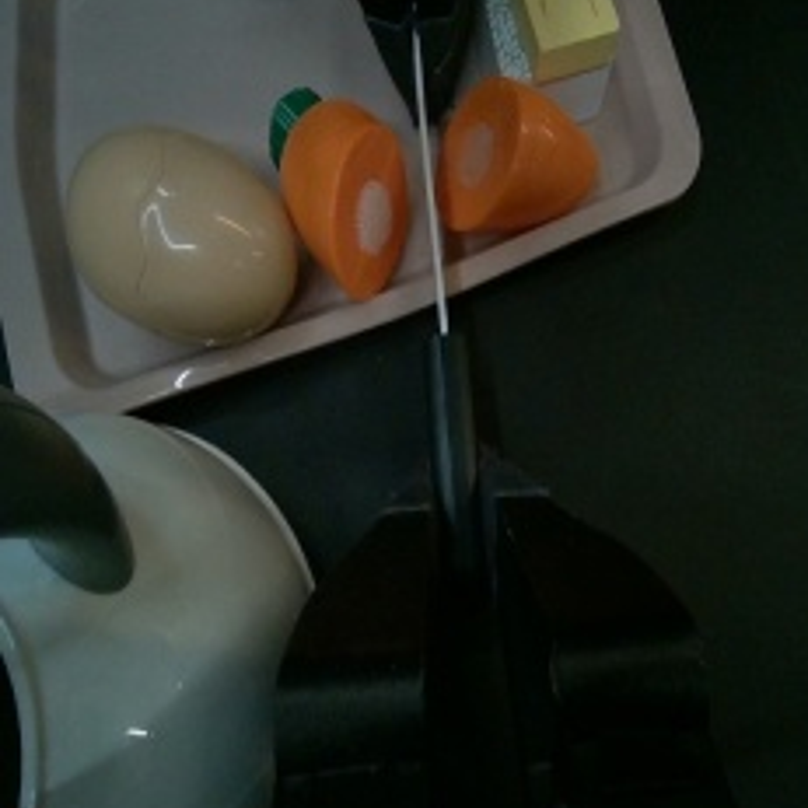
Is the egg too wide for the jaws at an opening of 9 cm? no
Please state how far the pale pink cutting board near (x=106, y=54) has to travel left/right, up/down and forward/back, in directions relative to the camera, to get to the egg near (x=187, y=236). right: 5.4 cm; down: 6.3 cm; back: 5.1 cm
